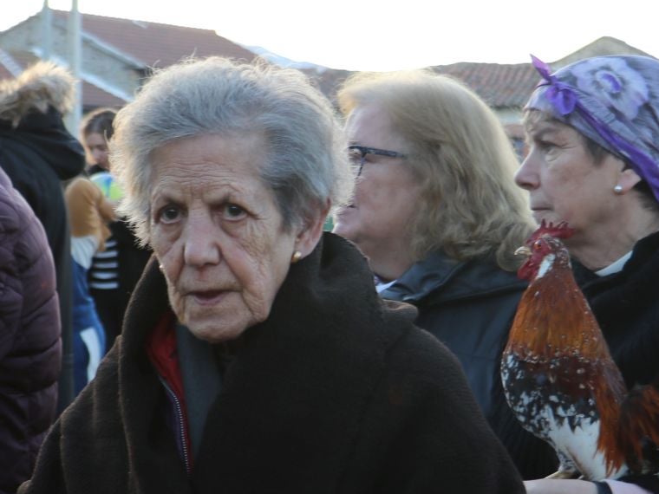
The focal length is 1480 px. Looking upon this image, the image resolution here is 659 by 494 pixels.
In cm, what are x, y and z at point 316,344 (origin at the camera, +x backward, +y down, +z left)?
(-216, 14, 2)

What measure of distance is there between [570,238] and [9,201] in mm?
1413

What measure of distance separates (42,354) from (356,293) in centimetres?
151

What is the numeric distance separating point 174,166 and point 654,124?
1.06 m

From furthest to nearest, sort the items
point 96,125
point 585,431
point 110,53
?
point 110,53, point 96,125, point 585,431

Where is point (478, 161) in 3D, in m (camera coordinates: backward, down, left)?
(-3.30, -0.19, -0.33)

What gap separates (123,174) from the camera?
237 centimetres

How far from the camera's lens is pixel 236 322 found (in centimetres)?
221

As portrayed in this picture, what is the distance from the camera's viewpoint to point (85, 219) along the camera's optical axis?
7.44 metres

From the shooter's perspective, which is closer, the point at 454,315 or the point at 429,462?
the point at 429,462

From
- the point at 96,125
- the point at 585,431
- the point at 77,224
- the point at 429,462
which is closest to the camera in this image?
the point at 429,462

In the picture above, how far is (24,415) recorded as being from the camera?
11.5 ft

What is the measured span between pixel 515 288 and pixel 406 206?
301 mm

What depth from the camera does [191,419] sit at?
221 centimetres

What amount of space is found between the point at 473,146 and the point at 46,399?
1214mm

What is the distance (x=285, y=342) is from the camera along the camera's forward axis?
2.16 meters

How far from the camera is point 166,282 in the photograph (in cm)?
231

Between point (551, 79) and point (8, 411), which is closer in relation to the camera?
point (551, 79)

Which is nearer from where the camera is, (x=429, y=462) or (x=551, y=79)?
(x=429, y=462)

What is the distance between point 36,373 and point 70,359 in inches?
92.3

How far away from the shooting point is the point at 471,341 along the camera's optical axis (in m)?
3.17

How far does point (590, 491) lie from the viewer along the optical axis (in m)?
2.55

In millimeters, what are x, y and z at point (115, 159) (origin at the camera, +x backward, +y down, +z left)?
(-2412, -141, 348)
